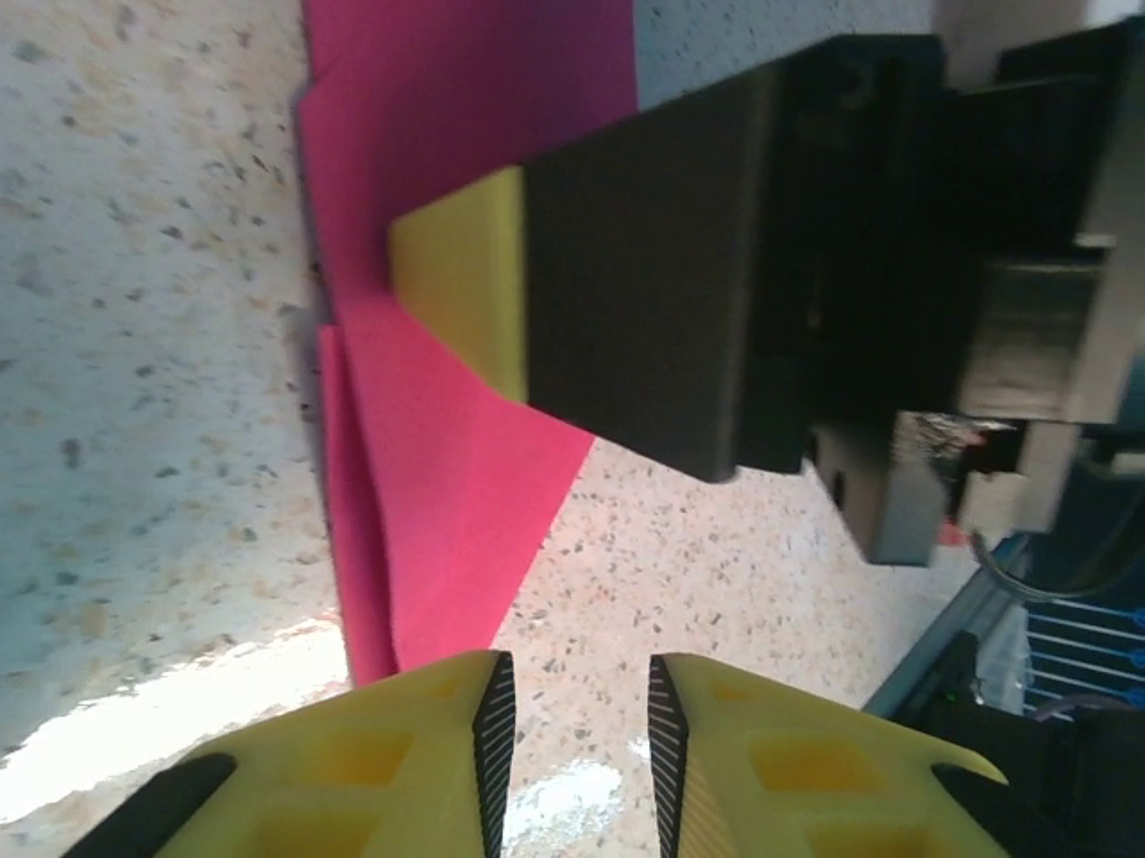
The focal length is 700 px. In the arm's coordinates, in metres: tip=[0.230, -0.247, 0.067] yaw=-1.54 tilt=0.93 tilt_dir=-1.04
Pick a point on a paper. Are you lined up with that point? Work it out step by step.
Paper: pixel (457, 483)
Spot straight below the gripper: (351, 594)
Error right in the image ≈ 0.026 m
Error up in the image ≈ 0.018 m
Image right, in the arm's axes = (cos(yaw), sin(yaw)) = (cos(-1.54), sin(-1.54)) = (0.031, -1.000)
Image up, in the arm's axes = (-sin(yaw), cos(yaw)) = (1.000, 0.031)
Move = error right * image right + error up * image up = 0.026 * (0.031, -1.000) + 0.018 * (1.000, 0.031) = (0.019, -0.025) m
Goal = tip + move = (0.230, -0.247) + (0.019, -0.025) = (0.249, -0.272) m
Length of the move = sqrt(0.019^2 + (-0.025)^2) = 0.031 m
Lined up (within 0.02 m)? 0.031 >= 0.02, so no
